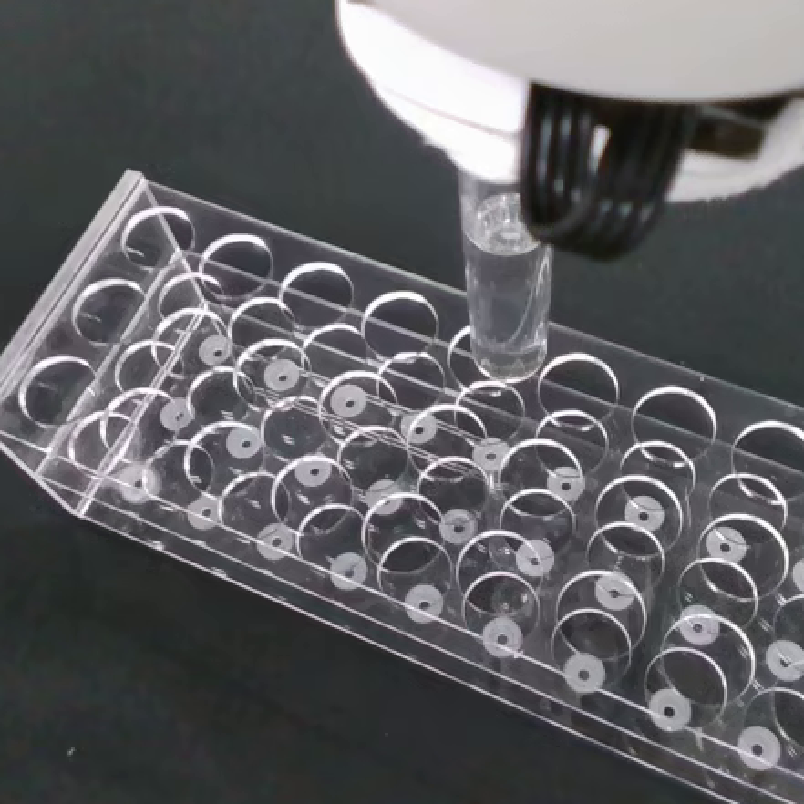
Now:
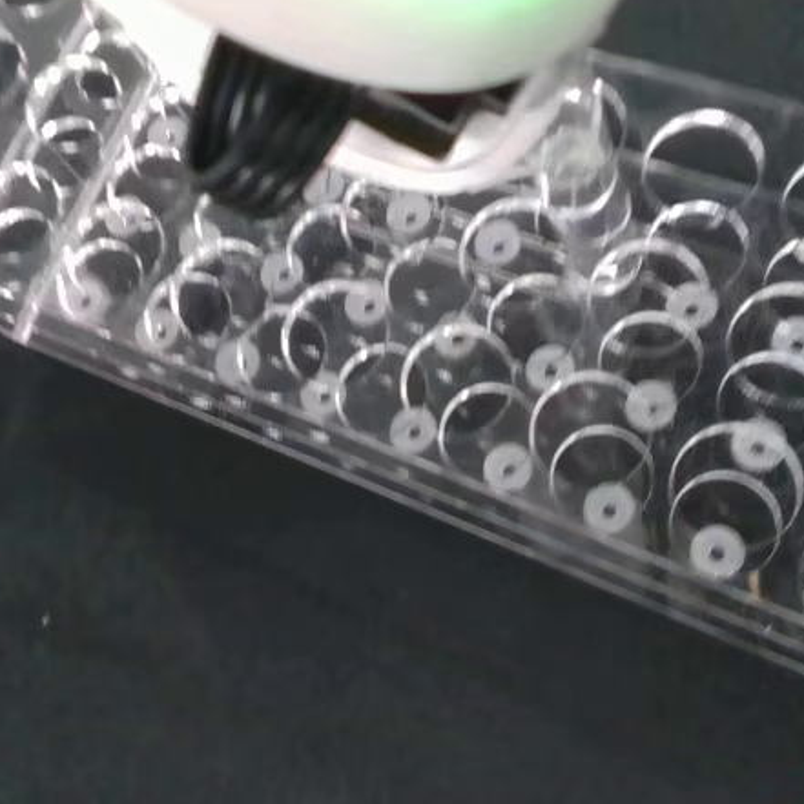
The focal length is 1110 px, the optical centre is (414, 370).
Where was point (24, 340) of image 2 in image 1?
[82, 511]
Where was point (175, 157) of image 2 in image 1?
[223, 366]
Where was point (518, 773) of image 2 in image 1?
out of view
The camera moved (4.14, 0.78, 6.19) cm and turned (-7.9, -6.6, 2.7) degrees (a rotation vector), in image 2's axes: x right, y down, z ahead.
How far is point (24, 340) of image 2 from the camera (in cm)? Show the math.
In image 1: (82, 511)
Lens distortion: small
With the camera's turn undone = (82, 511) rotated by (7.9, 6.6, -2.7) degrees = (223, 367)
Parallax in x = 223 - 24 = 199 px
Pixels from centre = 223 - 414 = -191 px
Depth = (focal length × move right - pixels from centre × move ahead) / parallax = (1110 × 4.14 - (-191) × 6.19) / 199 = (4595.4 - (-1182.29)) / 199 = 5777.69 / 199 = 29.0 cm
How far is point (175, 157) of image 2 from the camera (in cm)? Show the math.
In image 1: (223, 366)
Lens distortion: small
With the camera's turn undone = (223, 366) rotated by (7.9, 6.6, -2.7) degrees = (348, 219)
Parallax in x = 348 - 175 = 173 px
Pixels from centre = 348 - 414 = -66 px
Depth = (focal length × move right - pixels from centre × move ahead) / parallax = (1110 × 4.14 - (-66) × 6.19) / 173 = (4595.4 - (-408.54)) / 173 = 5003.94 / 173 = 28.9 cm
